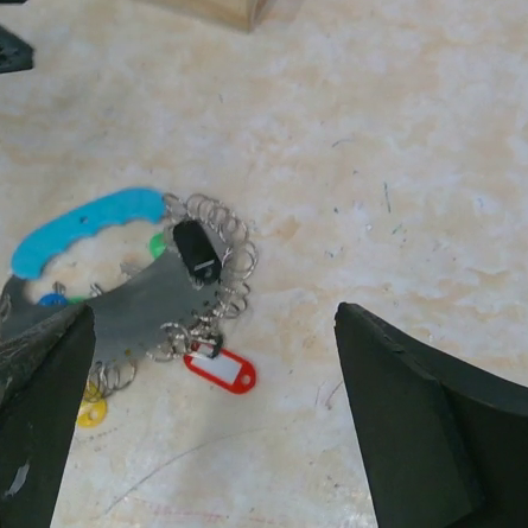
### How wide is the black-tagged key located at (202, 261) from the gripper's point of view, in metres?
0.02 metres

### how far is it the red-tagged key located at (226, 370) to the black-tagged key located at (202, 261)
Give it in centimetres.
7 centimetres

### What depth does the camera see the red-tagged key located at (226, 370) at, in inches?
12 inches

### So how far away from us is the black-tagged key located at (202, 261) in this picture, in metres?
0.30 metres

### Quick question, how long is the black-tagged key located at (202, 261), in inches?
2 inches

